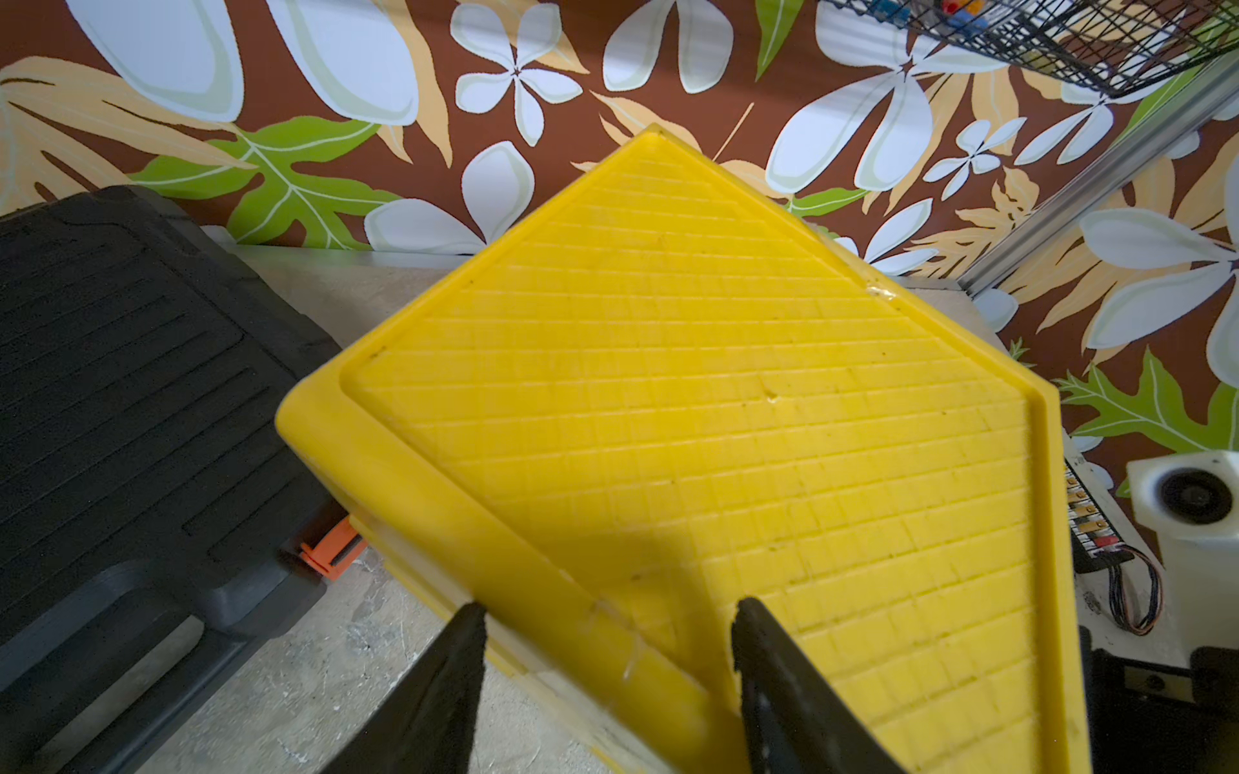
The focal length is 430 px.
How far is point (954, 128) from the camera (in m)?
0.450
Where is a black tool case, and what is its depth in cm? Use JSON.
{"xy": [161, 504], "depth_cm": 20.2}
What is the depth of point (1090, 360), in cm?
57.3
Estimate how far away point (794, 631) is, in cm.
10.9
